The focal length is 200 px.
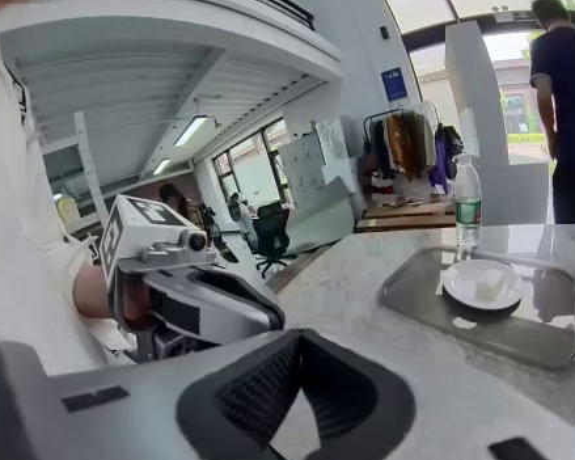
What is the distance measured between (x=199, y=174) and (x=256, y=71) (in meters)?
3.653

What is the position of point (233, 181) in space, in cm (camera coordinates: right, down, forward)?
(-147.3, -132.1, 524.2)

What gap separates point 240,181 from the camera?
531.7 cm

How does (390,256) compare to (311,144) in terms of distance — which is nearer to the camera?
(390,256)

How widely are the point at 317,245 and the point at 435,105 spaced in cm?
289.3

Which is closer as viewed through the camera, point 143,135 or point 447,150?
point 447,150

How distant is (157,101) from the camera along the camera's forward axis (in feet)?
7.376

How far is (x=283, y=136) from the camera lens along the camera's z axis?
4.066 meters

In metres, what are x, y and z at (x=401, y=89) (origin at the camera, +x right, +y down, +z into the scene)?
(1.626, -2.050, 2.237)

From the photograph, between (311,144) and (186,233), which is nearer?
(186,233)

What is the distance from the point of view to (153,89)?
6.430 feet

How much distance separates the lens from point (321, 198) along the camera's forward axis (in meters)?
3.158

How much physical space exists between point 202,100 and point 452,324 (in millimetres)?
3822

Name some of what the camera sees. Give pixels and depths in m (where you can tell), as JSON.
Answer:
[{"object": "plate", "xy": [481, 285], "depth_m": 0.267}, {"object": "clear water bottle", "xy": [468, 211]}]

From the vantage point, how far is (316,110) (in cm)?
317.1

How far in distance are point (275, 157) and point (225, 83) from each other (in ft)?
6.872

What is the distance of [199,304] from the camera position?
0.394 feet

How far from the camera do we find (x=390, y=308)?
0.326 metres
